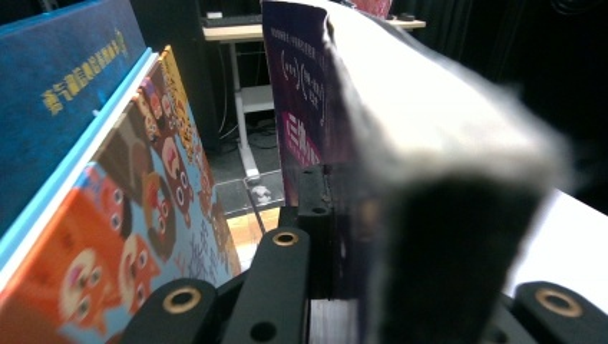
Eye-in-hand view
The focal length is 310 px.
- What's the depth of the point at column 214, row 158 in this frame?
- 74.0 inches
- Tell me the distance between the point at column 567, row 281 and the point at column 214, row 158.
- 67.9 inches
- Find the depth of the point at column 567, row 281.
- 17.3 inches
